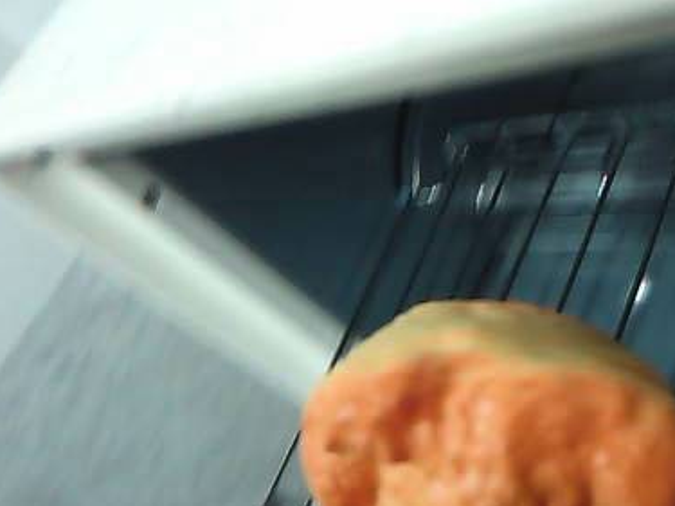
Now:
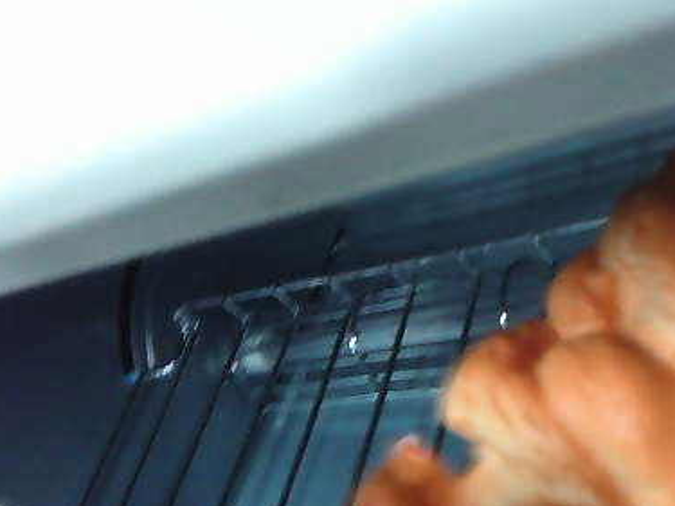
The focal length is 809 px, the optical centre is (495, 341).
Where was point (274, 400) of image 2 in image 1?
[512, 235]
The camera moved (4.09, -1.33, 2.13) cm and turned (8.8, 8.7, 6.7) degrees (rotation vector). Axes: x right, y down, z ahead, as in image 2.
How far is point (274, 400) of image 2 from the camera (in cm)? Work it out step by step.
In image 1: (512, 235)
Lens distortion: small
With the camera's turn undone = (512, 235) rotated by (-8.8, -8.7, -6.7) degrees = (384, 365)
Parallax in x = 384 − 274 = 110 px
Pixels from centre = 384 − 495 = -111 px
Depth = (focal length × move right − pixels from centre × move ahead) ÷ parallax = (809 × 4.09 − (-111) × 2.13) ÷ 110 = (3308.81 − (-236.43)) ÷ 110 = 3545.24 ÷ 110 = 32.2 cm
